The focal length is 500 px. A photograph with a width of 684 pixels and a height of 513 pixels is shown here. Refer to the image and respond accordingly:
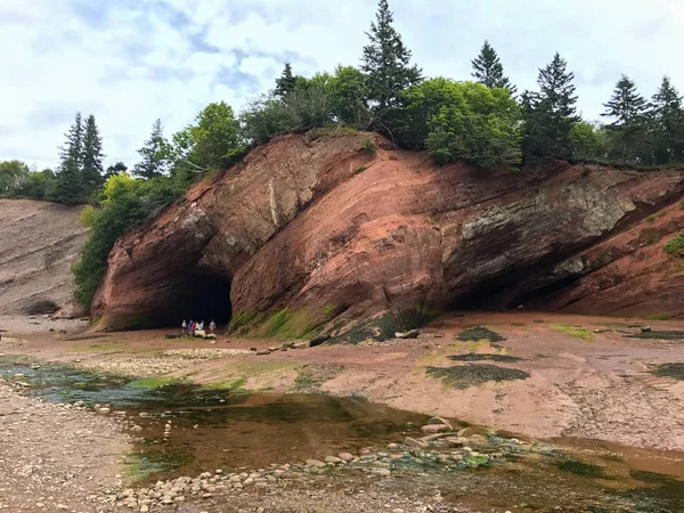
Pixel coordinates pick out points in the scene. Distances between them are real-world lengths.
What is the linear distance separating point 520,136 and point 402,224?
1185cm

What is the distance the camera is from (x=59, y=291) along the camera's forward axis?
62.9 metres

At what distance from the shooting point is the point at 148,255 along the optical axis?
1640 inches

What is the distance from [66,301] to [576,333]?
58504 millimetres

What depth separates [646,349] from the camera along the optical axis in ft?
68.6

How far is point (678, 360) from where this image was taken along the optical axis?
17953 mm

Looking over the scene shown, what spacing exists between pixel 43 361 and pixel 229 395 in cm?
1528

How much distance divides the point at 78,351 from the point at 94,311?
17.6m

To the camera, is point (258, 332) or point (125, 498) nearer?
point (125, 498)

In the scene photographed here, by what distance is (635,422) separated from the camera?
1237cm

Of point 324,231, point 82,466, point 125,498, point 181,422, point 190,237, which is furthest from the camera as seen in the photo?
point 190,237

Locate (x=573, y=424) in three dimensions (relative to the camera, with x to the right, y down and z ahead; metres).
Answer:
(5.83, 4.22, 12.56)

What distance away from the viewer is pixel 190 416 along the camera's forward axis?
14.6 meters

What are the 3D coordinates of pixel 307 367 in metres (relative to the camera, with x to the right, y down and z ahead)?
(-1.44, 4.59, 20.66)

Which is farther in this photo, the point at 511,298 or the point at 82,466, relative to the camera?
the point at 511,298

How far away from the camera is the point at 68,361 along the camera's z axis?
26953 mm

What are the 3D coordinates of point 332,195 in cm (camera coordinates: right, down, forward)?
(-66, -413, 3388)

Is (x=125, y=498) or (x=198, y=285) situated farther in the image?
(x=198, y=285)

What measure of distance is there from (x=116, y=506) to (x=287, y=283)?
25.4 metres

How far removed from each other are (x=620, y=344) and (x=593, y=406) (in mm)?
10245

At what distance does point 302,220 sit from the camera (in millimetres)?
34219

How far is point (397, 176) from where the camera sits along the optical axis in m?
34.0

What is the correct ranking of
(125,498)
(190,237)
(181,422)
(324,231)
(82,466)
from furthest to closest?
(190,237), (324,231), (181,422), (82,466), (125,498)
